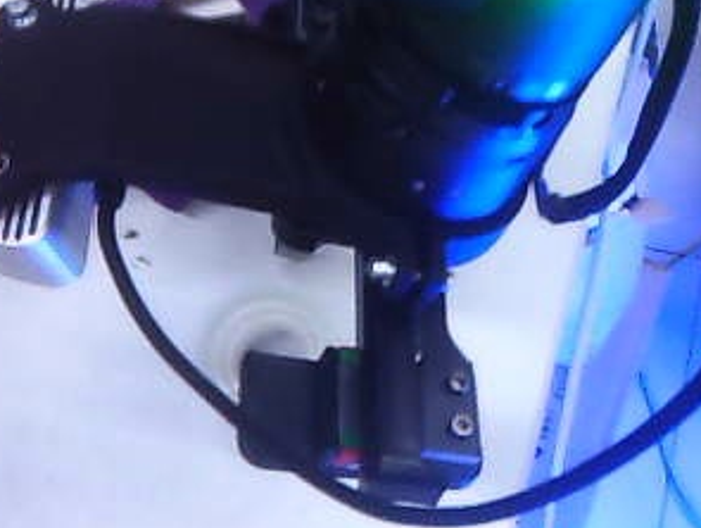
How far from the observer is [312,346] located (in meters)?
0.36

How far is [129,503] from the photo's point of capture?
1.158 ft

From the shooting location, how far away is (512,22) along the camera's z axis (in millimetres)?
193

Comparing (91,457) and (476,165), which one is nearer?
(476,165)

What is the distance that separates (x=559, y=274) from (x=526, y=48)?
0.17 meters

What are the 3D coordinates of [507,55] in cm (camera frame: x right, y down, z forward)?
(2.9, -3.9, 20.0)

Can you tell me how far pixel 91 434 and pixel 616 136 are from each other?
0.22 meters

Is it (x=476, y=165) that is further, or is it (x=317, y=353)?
(x=317, y=353)

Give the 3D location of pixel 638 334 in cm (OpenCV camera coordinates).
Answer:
(22.6, 5.5, 83.1)

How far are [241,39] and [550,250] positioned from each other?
15.7cm

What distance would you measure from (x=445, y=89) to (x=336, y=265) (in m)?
0.17

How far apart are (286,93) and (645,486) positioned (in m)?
0.91

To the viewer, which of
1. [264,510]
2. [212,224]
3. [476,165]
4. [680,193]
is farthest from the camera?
[680,193]

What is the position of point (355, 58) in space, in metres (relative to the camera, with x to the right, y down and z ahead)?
(0.001, -0.041, 0.219)

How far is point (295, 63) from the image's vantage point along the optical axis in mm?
245

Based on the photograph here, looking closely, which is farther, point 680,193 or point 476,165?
point 680,193

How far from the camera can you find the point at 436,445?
0.24 metres

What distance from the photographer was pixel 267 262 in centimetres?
37.9

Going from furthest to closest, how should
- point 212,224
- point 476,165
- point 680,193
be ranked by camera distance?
point 680,193 → point 212,224 → point 476,165

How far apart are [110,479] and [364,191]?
165 mm

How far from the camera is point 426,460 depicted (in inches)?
9.24

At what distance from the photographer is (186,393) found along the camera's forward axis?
1.196ft

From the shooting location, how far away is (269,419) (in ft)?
0.81
